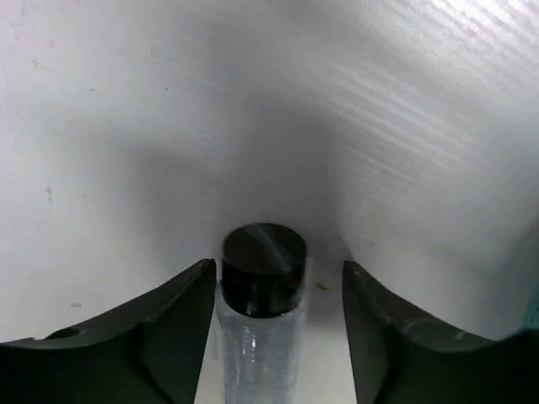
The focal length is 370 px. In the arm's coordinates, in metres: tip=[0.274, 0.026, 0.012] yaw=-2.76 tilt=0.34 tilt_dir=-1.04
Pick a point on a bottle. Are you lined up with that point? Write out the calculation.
Bottle: pixel (262, 303)
Where the gripper would land: (277, 268)
Offset right in the image: about -0.002 m
Offset up in the image: about 0.007 m, ignoring height (the point only appears below the landing spot because of the viewpoint)
Image right, in the arm's axes = (cos(yaw), sin(yaw)) = (cos(-2.76), sin(-2.76)) = (-0.928, -0.372)
Image up, in the arm's axes = (-sin(yaw), cos(yaw)) = (0.372, -0.928)
Move = offset right * image right + offset up * image up = -0.002 * (-0.928, -0.372) + 0.007 * (0.372, -0.928) = (0.004, -0.006) m
Goal = tip + move = (0.274, 0.026) + (0.004, -0.006) = (0.278, 0.020) m
Distance to move = sqrt(0.004^2 + (-0.006)^2) = 0.007 m
Lined up (within 0.02 m)? 0.007 < 0.02, so yes
